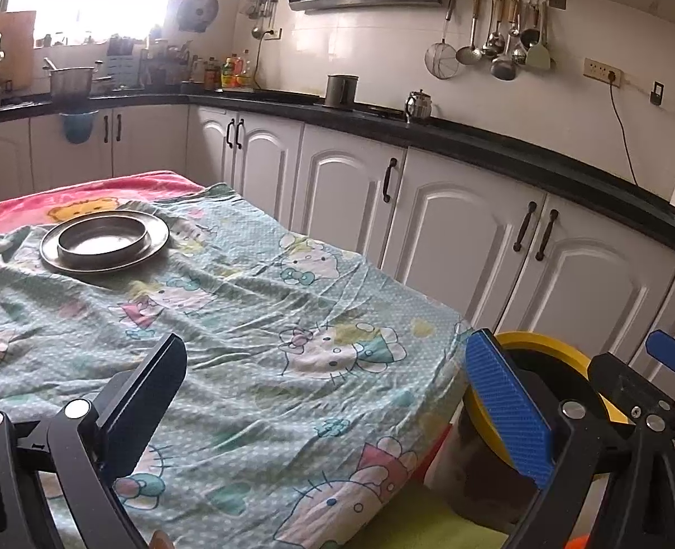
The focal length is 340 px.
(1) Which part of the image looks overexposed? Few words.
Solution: the window at top left
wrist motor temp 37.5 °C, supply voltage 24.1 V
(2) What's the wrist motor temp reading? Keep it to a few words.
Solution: 37.5 °C
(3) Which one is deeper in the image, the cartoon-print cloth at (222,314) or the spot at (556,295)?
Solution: spot at (556,295)
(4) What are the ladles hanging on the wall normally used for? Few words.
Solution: scooping and serving food
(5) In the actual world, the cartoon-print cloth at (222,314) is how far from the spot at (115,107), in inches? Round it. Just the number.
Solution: 58
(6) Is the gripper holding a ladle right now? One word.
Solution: No
